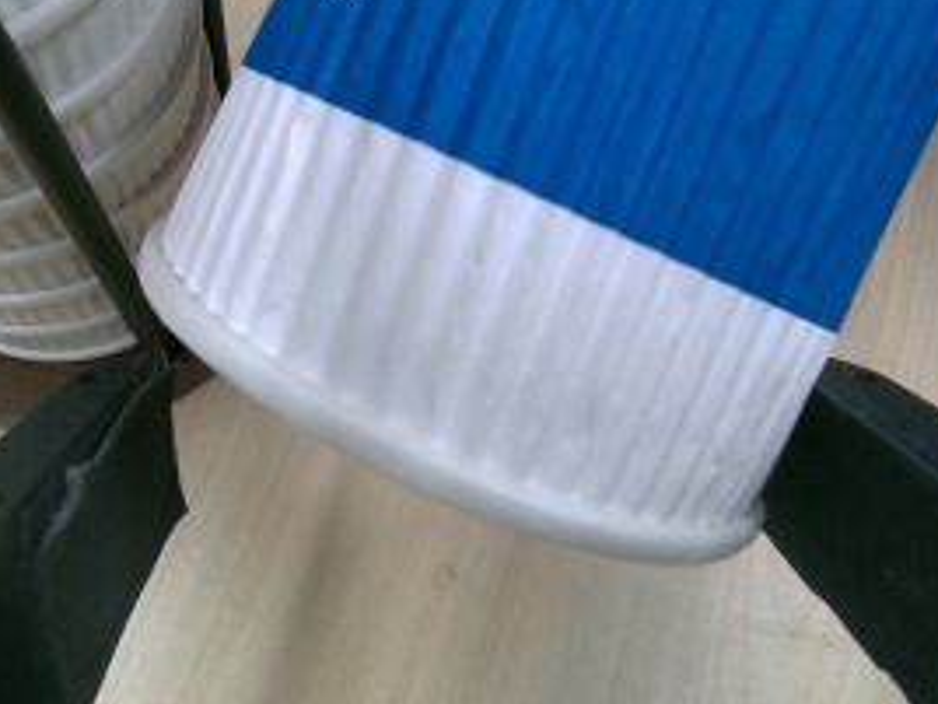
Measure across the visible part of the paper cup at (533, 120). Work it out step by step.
Physical size: about 6.0 cm
Edge pixels: (276, 4), (863, 270)
Apparent size = sqrt((863 - 276)^2 + (270 - 4)^2) = 644 px
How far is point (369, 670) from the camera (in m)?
0.17
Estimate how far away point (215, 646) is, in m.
0.17
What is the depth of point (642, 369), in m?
0.07
